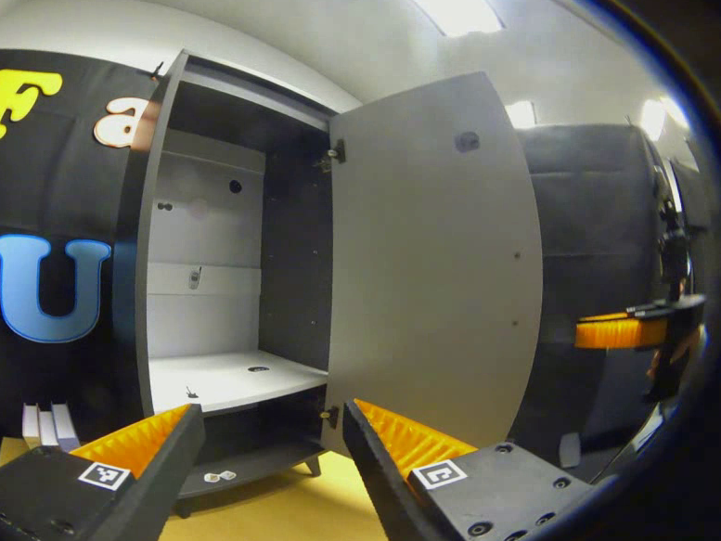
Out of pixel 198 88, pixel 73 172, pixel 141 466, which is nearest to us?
pixel 141 466

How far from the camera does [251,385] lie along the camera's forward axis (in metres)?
0.464

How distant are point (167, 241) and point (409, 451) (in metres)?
0.660

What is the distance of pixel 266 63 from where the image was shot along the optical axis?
1.363m

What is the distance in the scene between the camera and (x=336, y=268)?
57.1 centimetres

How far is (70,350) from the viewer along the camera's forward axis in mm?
436

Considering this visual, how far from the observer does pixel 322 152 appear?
615mm

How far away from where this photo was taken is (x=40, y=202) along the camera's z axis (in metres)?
0.380

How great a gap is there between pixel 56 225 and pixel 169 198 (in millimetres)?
325

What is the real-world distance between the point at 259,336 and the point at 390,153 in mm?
593

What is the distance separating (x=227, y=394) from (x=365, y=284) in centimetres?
31.4

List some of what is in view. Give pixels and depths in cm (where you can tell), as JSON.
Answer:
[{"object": "yellow table", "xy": [292, 512]}, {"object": "open cabinet", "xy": [227, 299], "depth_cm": 66.8}]

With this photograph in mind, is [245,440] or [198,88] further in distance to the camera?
[245,440]

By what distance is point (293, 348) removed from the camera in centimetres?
65.1

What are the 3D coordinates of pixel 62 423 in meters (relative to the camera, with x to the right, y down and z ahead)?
(-0.467, 0.317, 0.241)

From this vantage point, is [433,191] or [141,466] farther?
[433,191]

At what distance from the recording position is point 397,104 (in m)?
0.484

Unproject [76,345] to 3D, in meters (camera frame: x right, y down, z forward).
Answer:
(-0.666, 0.224, 0.451)
